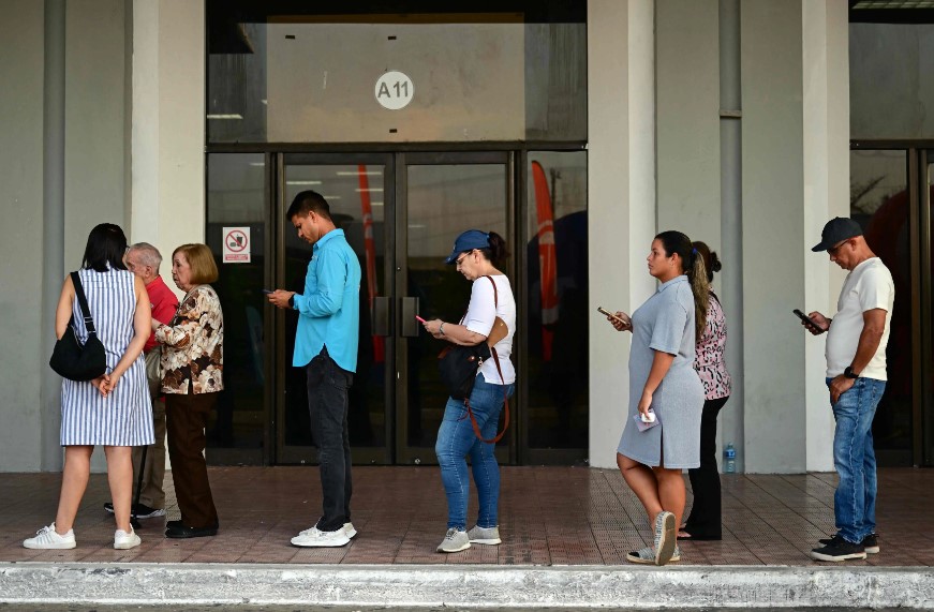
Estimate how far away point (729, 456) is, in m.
10.07
